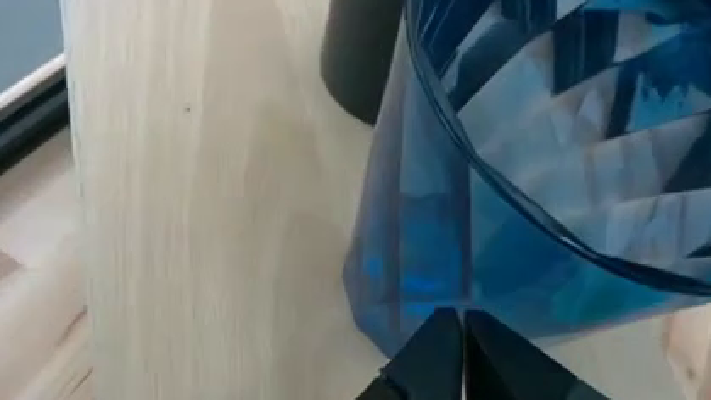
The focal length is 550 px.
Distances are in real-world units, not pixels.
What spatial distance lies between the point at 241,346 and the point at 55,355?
18.0cm

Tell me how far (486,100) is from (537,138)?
0.019 metres

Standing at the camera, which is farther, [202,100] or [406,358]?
[202,100]

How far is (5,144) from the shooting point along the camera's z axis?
0.341m

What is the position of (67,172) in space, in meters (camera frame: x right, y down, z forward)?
(-0.174, -0.016, 0.354)

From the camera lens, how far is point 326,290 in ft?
0.615

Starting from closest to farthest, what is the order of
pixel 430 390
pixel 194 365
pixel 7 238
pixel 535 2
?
pixel 430 390 → pixel 535 2 → pixel 194 365 → pixel 7 238

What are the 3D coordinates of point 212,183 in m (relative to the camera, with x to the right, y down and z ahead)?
(-0.049, -0.005, 0.199)

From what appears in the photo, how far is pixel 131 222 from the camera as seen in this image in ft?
0.609

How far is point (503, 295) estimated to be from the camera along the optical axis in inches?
4.09

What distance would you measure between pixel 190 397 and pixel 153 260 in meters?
0.046

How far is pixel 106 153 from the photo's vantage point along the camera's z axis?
19.6 cm

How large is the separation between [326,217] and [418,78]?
0.114 metres

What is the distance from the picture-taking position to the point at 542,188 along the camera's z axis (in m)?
0.157

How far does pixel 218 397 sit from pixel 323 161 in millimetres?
93

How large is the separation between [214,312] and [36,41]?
4.982 feet

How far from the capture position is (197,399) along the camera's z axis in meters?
0.162

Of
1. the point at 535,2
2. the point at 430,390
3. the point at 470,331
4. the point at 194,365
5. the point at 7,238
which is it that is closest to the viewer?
the point at 430,390

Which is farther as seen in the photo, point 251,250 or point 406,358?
point 251,250

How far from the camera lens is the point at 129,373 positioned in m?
0.162

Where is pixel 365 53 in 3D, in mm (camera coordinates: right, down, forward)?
(4, -54, 208)

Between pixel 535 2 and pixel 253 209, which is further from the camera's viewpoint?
pixel 253 209

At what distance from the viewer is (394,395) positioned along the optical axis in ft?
0.222
